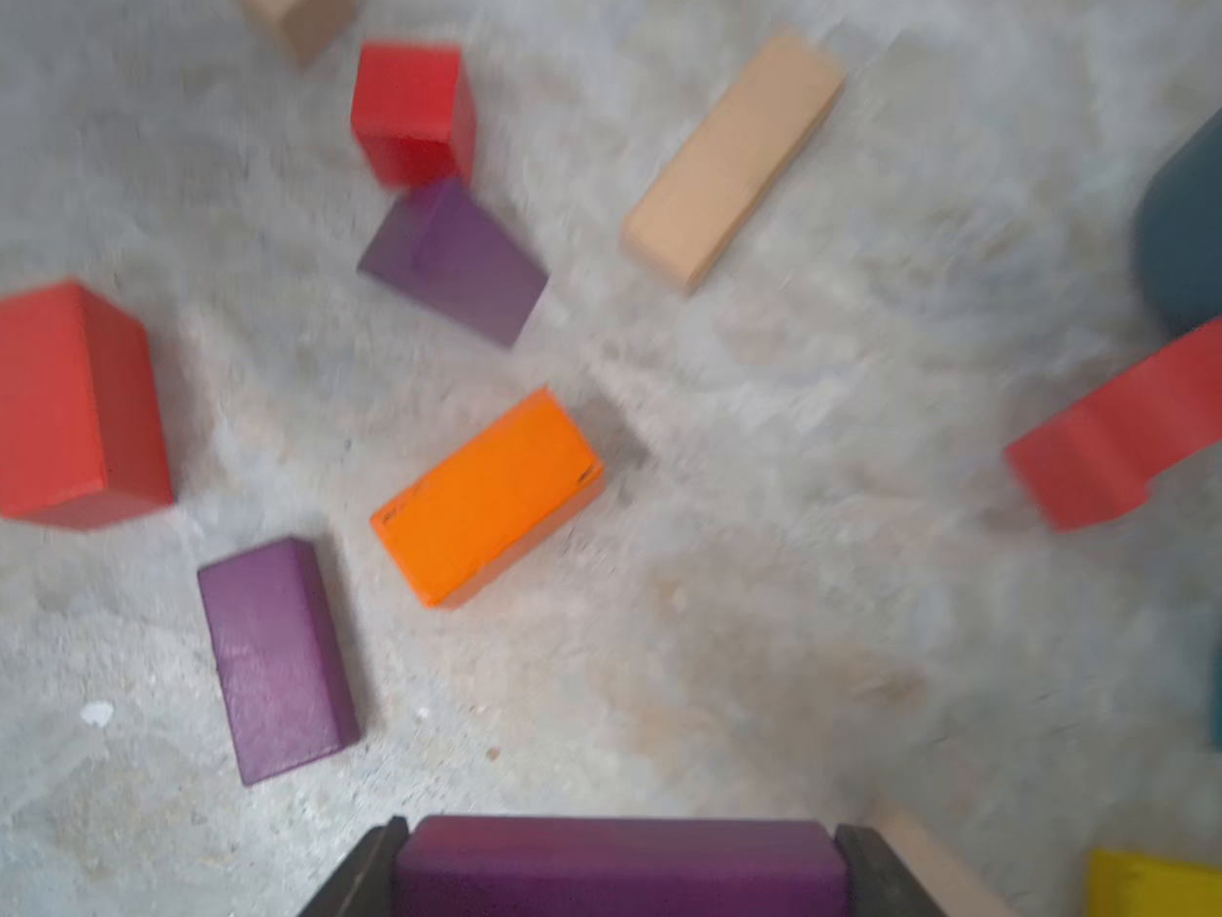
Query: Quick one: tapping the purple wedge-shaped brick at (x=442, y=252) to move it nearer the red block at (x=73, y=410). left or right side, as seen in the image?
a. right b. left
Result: a.
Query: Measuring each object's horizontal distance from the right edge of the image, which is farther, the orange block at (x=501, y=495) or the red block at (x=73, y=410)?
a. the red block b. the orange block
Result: a.
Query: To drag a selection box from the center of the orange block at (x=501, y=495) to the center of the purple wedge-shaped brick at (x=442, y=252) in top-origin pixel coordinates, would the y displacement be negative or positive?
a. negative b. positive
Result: a.
